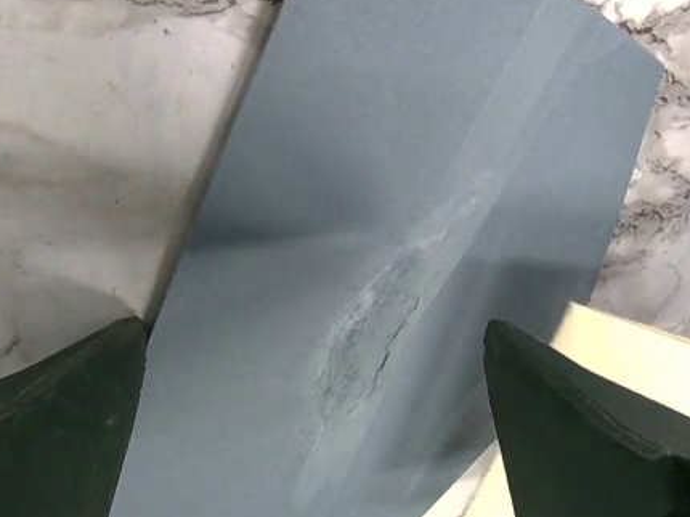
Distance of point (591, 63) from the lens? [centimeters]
Around 18.6 centimeters.
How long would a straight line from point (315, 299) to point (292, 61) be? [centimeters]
It comes to 6.7 centimeters.
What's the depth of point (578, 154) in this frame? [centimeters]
20.4 centimeters or so.
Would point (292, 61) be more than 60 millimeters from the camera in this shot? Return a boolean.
true
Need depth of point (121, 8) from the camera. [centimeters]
Maybe 11.6 centimeters.
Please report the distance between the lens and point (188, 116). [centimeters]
The depth is 13.3 centimeters.
